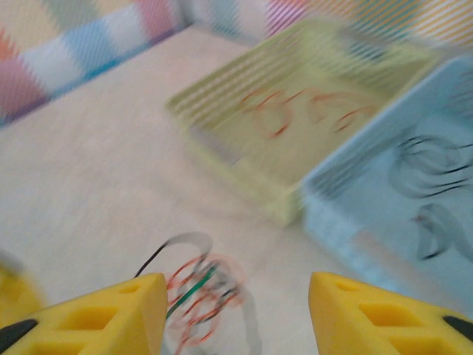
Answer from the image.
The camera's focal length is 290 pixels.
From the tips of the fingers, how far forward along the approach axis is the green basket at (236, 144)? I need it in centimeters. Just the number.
32.5

